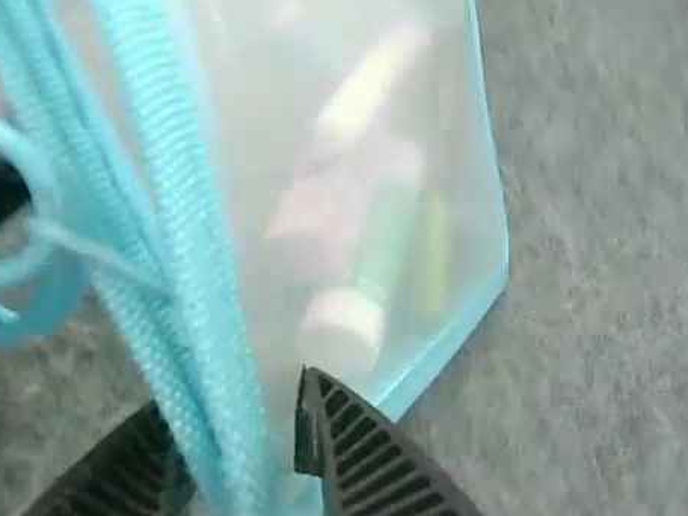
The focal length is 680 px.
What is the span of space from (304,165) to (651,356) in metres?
0.176

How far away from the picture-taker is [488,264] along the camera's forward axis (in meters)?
0.278

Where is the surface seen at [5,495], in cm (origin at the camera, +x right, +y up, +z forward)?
(-9.8, -6.9, 19.1)

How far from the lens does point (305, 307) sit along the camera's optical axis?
0.232m

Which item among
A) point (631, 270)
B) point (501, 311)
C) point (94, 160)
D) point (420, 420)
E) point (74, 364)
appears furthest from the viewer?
point (631, 270)

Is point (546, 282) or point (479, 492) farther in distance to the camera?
point (546, 282)

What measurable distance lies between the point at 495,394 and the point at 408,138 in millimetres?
106

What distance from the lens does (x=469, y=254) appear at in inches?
10.74

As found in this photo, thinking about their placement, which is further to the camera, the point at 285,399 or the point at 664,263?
the point at 664,263

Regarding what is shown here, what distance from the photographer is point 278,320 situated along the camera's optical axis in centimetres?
22.5

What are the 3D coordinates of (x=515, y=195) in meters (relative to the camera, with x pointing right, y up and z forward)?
(0.074, 0.027, 0.301)

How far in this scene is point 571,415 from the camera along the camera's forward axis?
27.7 centimetres

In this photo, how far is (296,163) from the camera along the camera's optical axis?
0.246 metres

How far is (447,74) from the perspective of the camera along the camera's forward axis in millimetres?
294

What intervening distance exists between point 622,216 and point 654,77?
0.086 meters

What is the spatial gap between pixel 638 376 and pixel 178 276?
9.95 inches

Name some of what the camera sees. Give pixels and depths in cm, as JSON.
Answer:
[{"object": "stationery", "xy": [362, 211], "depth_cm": 25.4}]

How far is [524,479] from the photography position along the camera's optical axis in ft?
0.851
